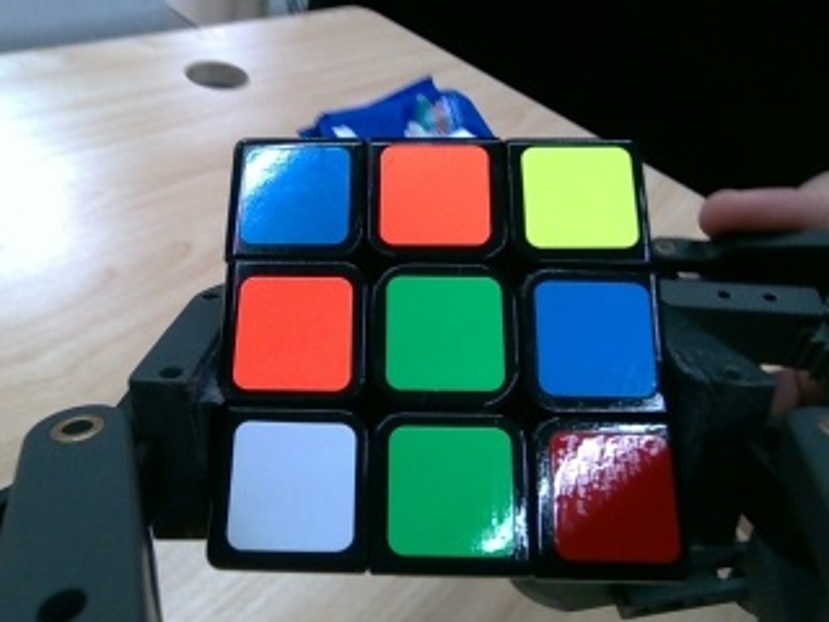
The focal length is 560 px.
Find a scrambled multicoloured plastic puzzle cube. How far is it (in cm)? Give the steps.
Location: (444, 434)
Endpoints: (221, 358), (659, 358)
Size in pixels = 659 - 221 = 438 px
Actual size ≈ 6.2 cm
Depth = focal length × actual size / size in pixels = 560 × 6.2 / 438 = 7.9 cm
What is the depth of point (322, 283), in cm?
8.3
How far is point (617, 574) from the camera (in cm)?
7.3
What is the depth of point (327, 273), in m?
0.083
